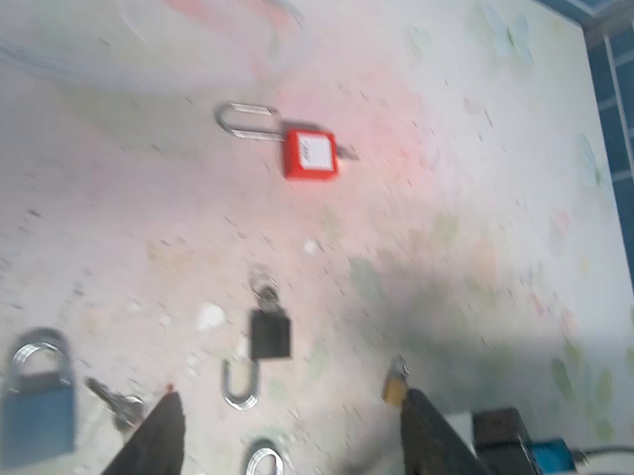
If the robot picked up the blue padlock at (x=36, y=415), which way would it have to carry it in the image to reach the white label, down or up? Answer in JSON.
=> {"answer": "up"}
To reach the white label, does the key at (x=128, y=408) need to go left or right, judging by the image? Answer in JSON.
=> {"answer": "right"}
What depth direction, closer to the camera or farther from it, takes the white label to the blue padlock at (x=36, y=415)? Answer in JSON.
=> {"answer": "closer"}
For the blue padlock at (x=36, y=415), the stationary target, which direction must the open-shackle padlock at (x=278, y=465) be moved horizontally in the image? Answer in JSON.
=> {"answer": "left"}
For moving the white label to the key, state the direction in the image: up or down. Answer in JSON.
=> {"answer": "down"}
